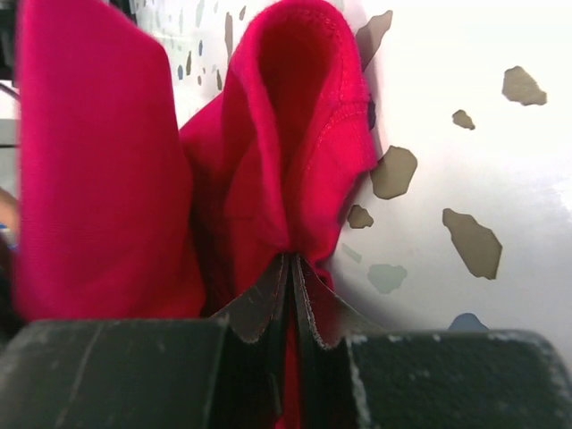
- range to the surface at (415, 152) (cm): 9.6
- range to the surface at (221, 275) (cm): 18.7
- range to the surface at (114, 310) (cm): 11.6
